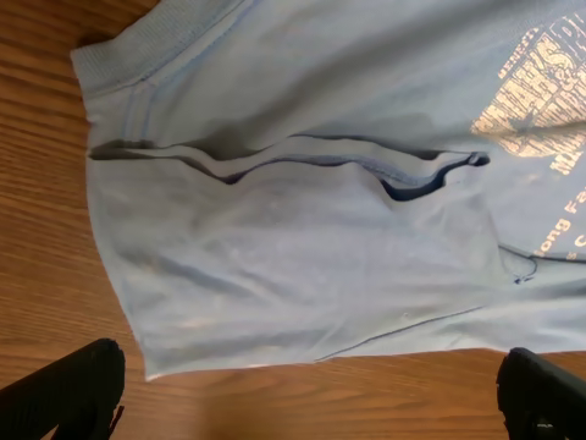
In the depth comparison of the spot at pixel 11,106 and the spot at pixel 335,274, the closer one is the spot at pixel 11,106.
The camera depth at the spot at pixel 32,190 is 18.7 centimeters.
Relative to the camera, the spot at pixel 213,65 sits at a depth of 16.3 centimeters.
A straight line from the spot at pixel 570,190 to the spot at pixel 32,190 would be 26.7 centimeters long.
The z-distance from the camera to the spot at pixel 48,188 is 18.7 centimeters.
From where the picture was taken, the spot at pixel 570,190 is about 20.1 centimeters away.
The image puts the spot at pixel 269,169 at a depth of 18.7 centimeters.
